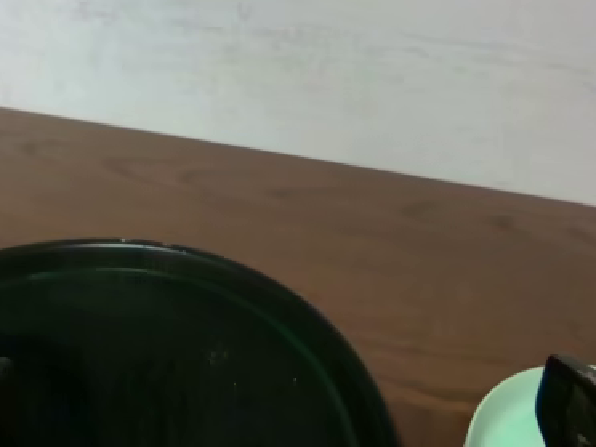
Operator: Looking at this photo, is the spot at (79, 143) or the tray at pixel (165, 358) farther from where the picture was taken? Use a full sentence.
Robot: Of the spot at (79, 143) and the tray at pixel (165, 358), the one farther from the camera is the spot at (79, 143).
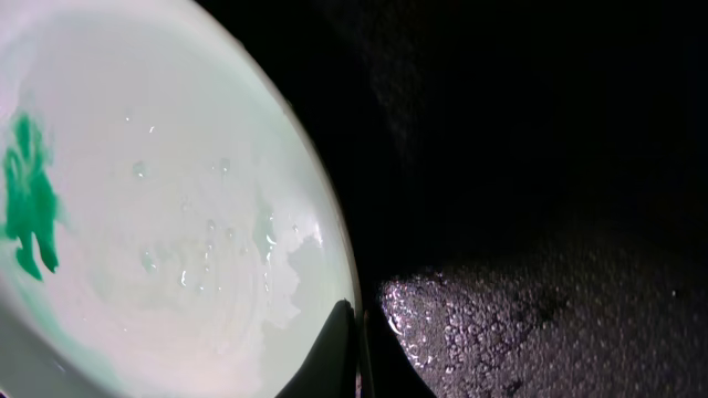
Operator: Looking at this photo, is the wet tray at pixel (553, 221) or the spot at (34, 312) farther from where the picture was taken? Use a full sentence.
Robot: Of the wet tray at pixel (553, 221) and the spot at (34, 312), the one farther from the camera is the spot at (34, 312).
